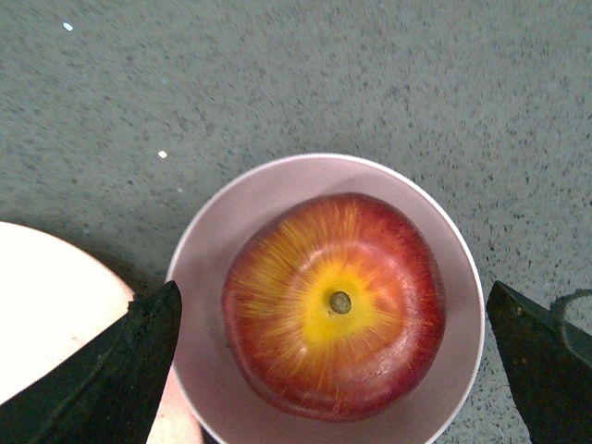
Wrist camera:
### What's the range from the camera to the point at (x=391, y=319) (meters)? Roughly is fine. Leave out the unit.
0.11

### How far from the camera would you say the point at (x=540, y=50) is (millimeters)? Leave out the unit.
223

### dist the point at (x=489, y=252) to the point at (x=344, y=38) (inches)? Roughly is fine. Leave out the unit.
6

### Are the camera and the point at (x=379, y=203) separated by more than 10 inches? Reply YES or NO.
NO

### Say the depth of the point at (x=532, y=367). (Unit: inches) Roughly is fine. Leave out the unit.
3

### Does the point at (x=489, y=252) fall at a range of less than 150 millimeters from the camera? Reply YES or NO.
NO

